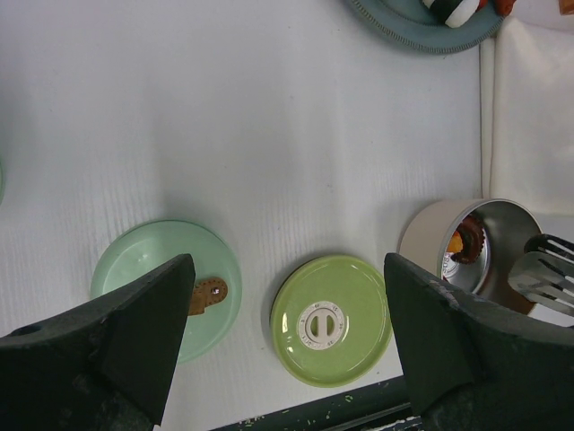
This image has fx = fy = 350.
Q: What is the projected distance from the fingertips to the lime-green round lid at (332, 331) along the approach direction? Tell me briefly.
A: 3.5 cm more.
Q: How far forward is the black-and-white roll, measured from the fingertips along where the gripper points? Tell me briefly.
A: Roughly 24.4 cm ahead of the tips.
Q: The black-and-white roll left of the gripper? (yes/no)
A: No.
Q: How far do the fingertips need to slide left or right to match up with the lime-green round lid at (332, 331)? Tell me briefly.
A: Roughly 3.7 cm to the right.
